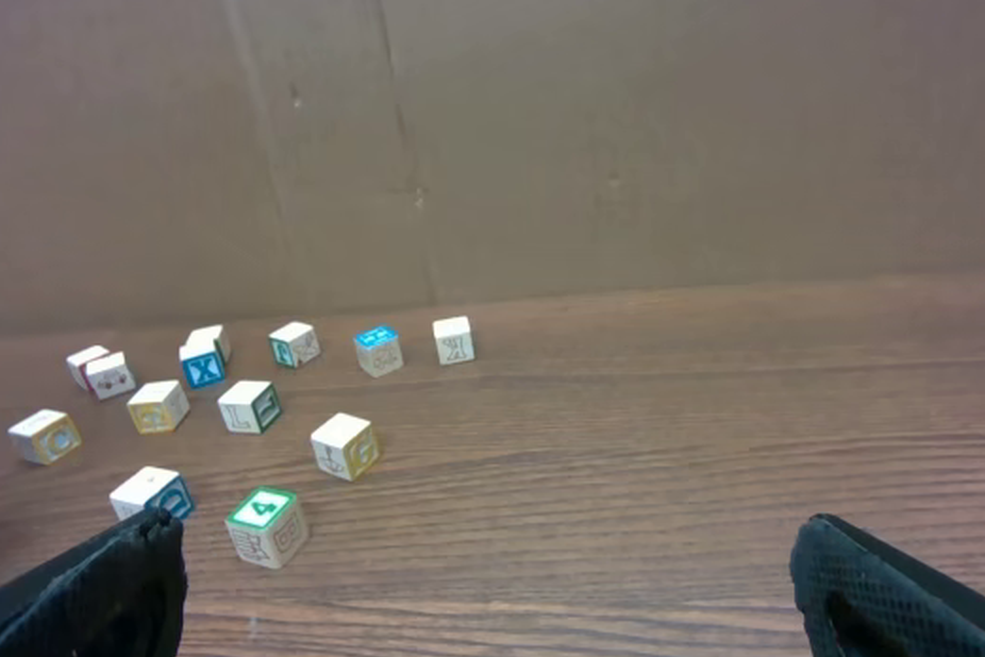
Prompt: After a 40 centimeters push forward along its pointing axis, is the end effector still shy of the white teal-sided wooden cube @ <267, 522>?
Response: no

Prompt: Please find the distance between the white block @ <346, 444> and the gripper's fingertips. Answer in centimetres. A rough figure will do. Tell me briefly.
Response: Around 32 centimeters to the white block @ <346, 444>.

Prompt: From the jaws, how far left or right is the white teal-sided wooden cube @ <267, 522>? Answer in centimetres. A rough figure will do. Tell me briefly.
Response: Maybe 13 centimeters to the left.

